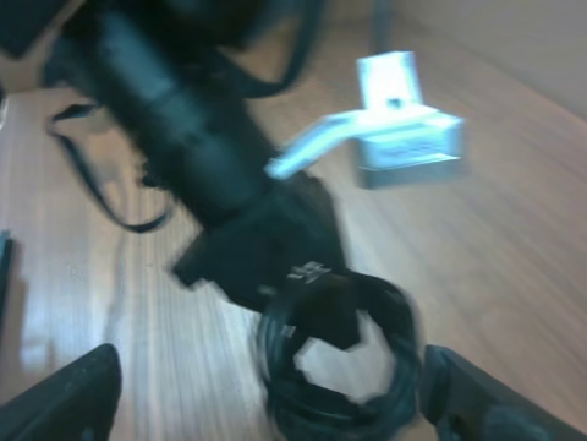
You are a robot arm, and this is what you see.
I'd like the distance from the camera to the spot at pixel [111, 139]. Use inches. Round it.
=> 22
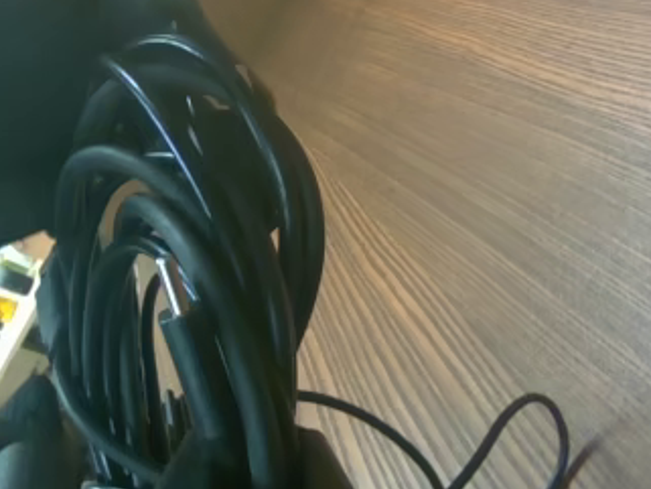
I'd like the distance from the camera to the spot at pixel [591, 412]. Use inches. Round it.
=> 11
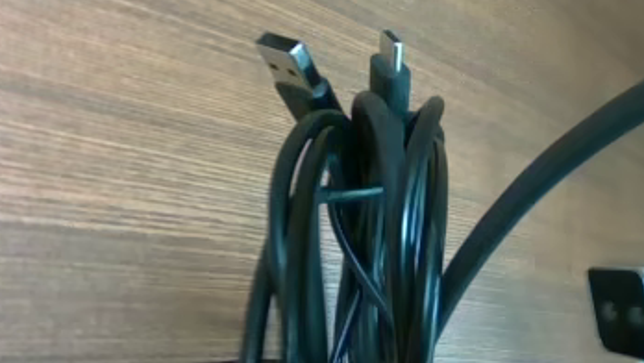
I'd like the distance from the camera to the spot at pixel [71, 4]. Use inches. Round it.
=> 11
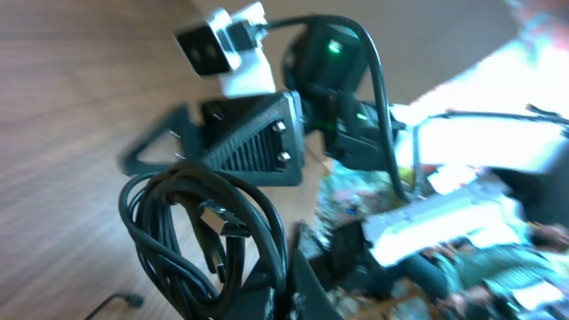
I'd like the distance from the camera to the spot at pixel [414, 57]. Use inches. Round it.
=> 31
